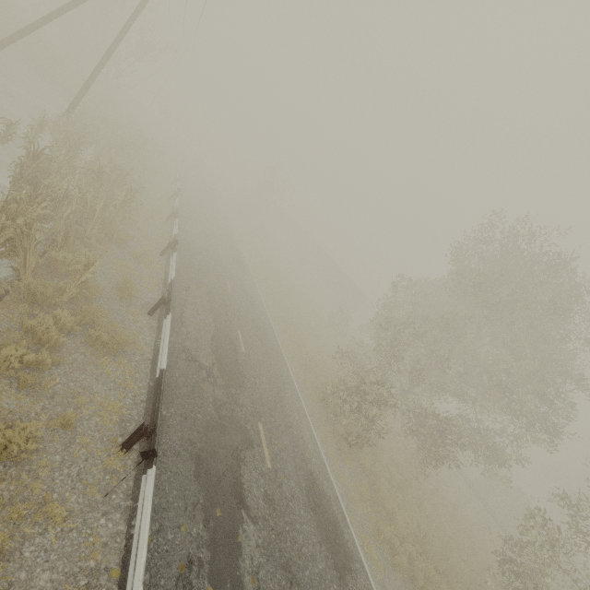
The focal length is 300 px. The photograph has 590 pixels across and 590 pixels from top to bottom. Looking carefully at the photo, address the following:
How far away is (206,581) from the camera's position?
5285 millimetres

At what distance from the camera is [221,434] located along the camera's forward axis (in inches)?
322

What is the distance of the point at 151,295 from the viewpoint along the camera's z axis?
11.0 metres

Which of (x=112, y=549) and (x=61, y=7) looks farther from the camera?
(x=61, y=7)

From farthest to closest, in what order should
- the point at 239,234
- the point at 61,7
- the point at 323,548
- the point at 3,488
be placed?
the point at 239,234 → the point at 61,7 → the point at 323,548 → the point at 3,488

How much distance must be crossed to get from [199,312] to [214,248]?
31.5 ft

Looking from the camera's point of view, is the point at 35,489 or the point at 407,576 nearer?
the point at 35,489

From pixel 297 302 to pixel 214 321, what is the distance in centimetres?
1687

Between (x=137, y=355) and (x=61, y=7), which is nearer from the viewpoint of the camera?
(x=137, y=355)

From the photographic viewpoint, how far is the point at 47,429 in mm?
5363

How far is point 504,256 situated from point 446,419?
972 centimetres

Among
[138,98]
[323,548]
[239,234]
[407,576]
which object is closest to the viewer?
[323,548]

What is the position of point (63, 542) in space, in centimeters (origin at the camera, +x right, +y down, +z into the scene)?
(-349, 373, 444)

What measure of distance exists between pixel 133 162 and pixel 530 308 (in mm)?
25938

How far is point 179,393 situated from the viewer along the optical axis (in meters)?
8.21

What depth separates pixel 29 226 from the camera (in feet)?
23.2

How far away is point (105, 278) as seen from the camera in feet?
32.0

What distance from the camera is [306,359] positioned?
19500 mm

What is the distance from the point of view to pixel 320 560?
7.55 metres

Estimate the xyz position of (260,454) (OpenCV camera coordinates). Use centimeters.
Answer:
(-102, 474, 873)

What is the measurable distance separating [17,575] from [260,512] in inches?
184
